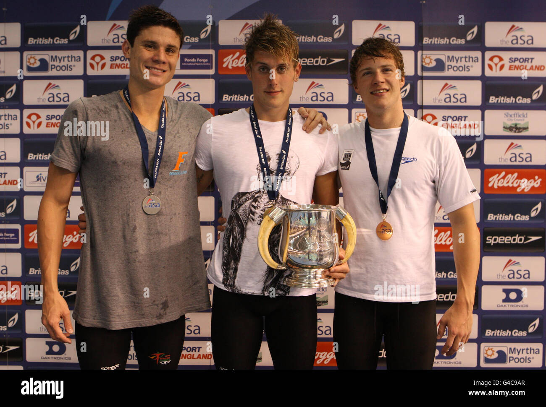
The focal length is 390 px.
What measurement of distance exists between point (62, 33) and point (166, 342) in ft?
7.15

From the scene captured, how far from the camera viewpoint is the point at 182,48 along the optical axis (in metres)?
2.77

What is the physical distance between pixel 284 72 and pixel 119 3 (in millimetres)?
1543

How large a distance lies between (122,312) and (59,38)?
79.0 inches

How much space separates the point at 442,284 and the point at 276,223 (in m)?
1.90

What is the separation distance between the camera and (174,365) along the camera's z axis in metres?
1.82

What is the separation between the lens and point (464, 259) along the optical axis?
184 centimetres

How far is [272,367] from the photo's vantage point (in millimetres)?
2982

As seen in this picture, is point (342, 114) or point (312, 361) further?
point (342, 114)

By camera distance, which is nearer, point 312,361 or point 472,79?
point 312,361

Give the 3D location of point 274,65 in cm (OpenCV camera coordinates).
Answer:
(0, -62, 177)

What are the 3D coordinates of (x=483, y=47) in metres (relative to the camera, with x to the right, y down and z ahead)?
(1.48, -1.10, 2.75)

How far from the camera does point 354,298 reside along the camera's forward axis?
1826 mm

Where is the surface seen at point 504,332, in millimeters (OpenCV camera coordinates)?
(1720, 959, 2906)

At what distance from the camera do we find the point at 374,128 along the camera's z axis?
190 centimetres

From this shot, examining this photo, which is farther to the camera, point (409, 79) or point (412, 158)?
point (409, 79)

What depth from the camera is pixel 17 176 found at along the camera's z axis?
2770 mm

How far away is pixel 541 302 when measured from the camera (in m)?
2.87

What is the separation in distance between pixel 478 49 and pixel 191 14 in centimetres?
202

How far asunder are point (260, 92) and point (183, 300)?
3.40 ft

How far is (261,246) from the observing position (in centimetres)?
154
